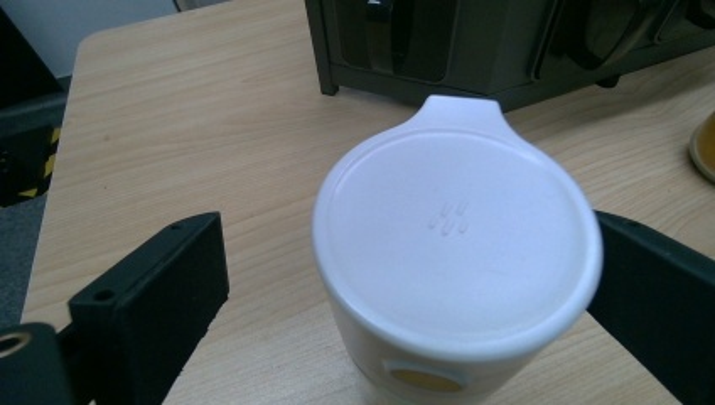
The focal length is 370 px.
Please report the distance between the lens and the spot at (555, 115).

Around 26.6 cm

What's the camera depth reading for the spot at (272, 183)?

Around 23.8 cm

Let me know the depth of the spot at (666, 375).

Around 7.1 cm

Distance of the spot at (194, 172) from the lens?

Around 24.7 cm

how far apart the spot at (677, 49) and the spot at (638, 145)

Around 11.8 cm

Find the depth of the spot at (638, 145).

Around 24.3 cm

Estimate the camera's range to the spot at (677, 49).

Around 29.1 cm

Please give distance of the spot at (81, 151) from the spot at (194, 172).

Around 9.9 cm

